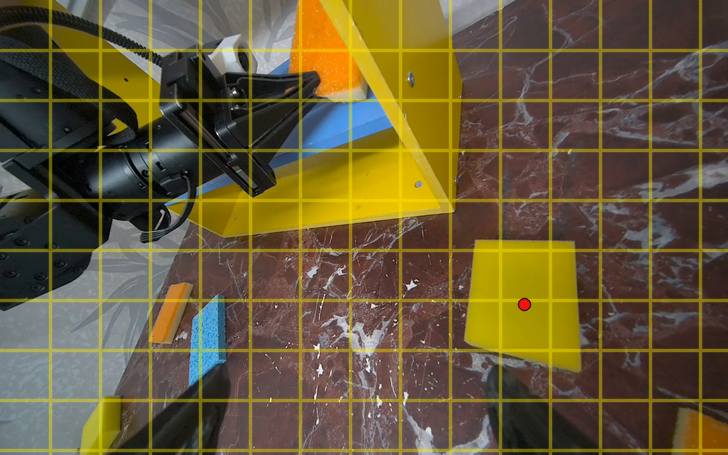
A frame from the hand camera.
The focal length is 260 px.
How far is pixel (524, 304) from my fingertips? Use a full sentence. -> Pixel (524, 304) lies roughly 165 millimeters from the fingertips.
